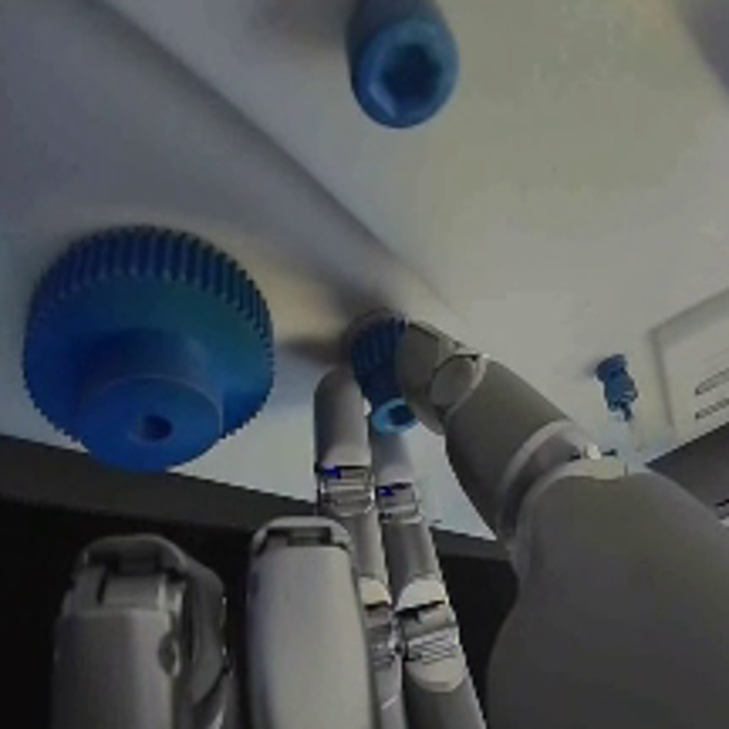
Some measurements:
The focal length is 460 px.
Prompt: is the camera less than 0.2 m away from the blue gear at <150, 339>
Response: Yep.

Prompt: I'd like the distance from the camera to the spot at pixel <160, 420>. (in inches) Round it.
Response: Roughly 4 in.

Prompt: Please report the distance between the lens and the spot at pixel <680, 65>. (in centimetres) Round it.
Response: Roughly 7 cm.

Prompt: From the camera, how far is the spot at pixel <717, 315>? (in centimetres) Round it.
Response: Roughly 14 cm.

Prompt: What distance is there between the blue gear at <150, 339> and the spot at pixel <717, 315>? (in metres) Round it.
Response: Roughly 0.18 m.

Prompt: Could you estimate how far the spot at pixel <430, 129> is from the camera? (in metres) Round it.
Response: Roughly 0.08 m.

